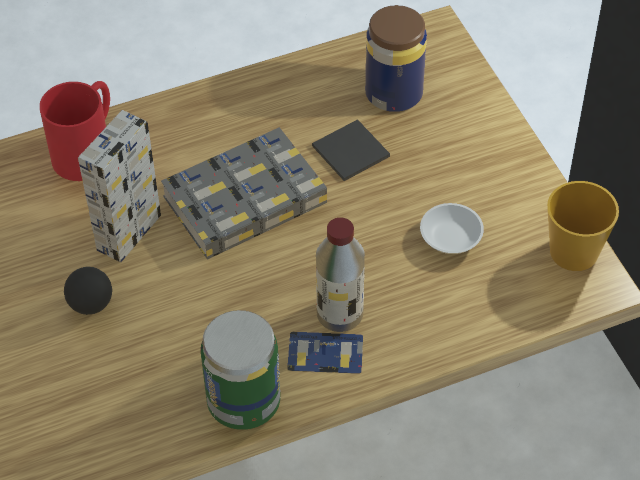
The bowl at 451,228 is how far from the camera? Reply in plain English.
Answer: 1.90m from the camera.
If you stretched a string from the jar at 241,369 straight to the cup at 580,217, how long would it be? Reply in plain English.
Answer: Approximately 0.50m.
what depth is the bottle at 340,277 at
Reply in plain English.
Answer: 1.72m, roughly.
closer one? the spot at pixel 602,389 / the jar at 241,369
Reply in plain English.
Answer: Closer: the jar at 241,369
Kindly provide the distance between the bottle at 340,277 and the bowl at 451,228. Reply in plain English.
Answer: I get 0.23m.
how far between the spot at pixel 471,267 and the spot at pixel 31,401
Reply in plain English.
Answer: The distance is about 0.55m.
Using depth, how far is the spot at pixel 236,473 from the spot at pixel 255,359? Reply in plain English.
Answer: Roughly 0.92m.
